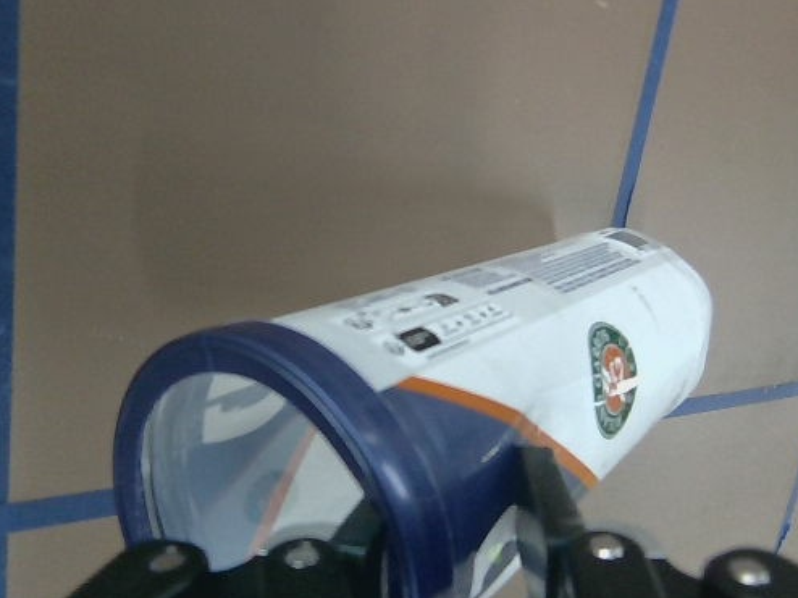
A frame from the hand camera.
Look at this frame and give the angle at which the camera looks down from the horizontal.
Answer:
Approx. 52 degrees.
